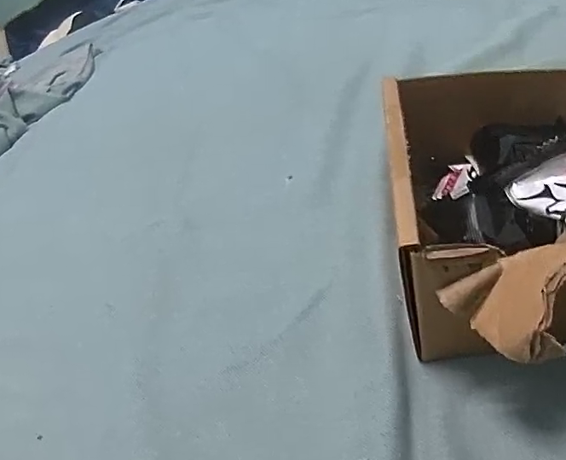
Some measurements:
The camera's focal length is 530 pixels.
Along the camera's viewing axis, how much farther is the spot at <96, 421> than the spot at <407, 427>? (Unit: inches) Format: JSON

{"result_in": 1.9}

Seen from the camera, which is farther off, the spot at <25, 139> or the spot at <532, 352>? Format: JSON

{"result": "spot at <25, 139>"}

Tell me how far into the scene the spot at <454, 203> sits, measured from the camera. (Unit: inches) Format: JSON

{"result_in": 8.9}

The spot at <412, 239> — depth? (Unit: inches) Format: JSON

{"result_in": 7.0}

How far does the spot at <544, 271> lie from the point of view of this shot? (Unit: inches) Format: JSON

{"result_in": 5.9}

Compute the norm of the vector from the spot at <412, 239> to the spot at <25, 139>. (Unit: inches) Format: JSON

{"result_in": 21.5}

